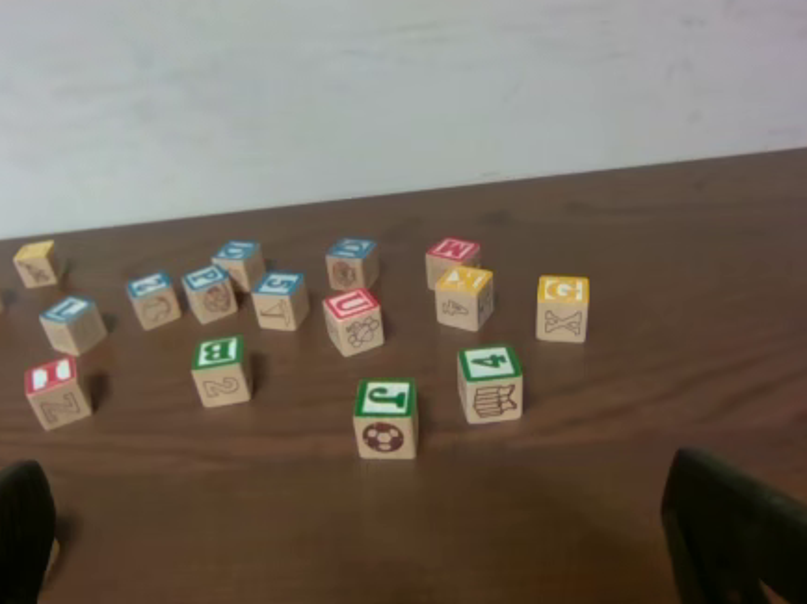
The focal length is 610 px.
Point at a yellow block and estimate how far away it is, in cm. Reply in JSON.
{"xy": [560, 288], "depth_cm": 37.7}
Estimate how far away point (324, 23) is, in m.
0.539
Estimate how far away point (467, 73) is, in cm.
56.0
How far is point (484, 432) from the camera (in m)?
0.327
